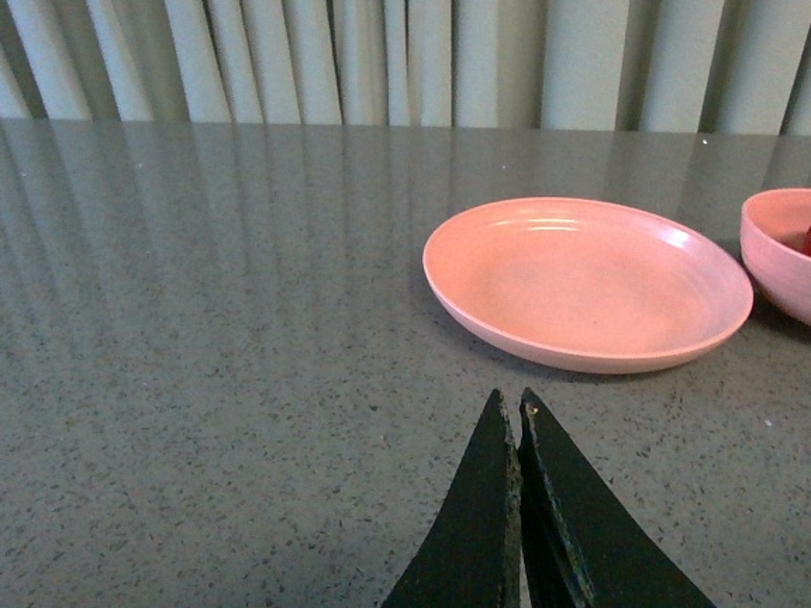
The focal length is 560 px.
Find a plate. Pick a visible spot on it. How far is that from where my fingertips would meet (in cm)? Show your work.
Where the fingertips would meet: pixel (499, 396), depth ~ 10.2 cm
Plate: pixel (586, 279), depth ~ 36.6 cm
Ahead = object depth - fingertip depth = 36.6 - 10.2 = 26.4 cm
Right of the fingertips ~ 8.0 cm
Down from the fingertips ~ -2.0 cm
Straight-line distance = sqrt(ahead**2 + right**2 + down**2) = sqrt(26.4**2 + 8.0**2 + (-2.0)**2) = 27.7 cm
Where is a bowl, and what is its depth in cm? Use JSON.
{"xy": [810, 285], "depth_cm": 29.0}
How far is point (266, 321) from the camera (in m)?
0.325
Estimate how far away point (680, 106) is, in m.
0.714
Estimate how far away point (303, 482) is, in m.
0.224
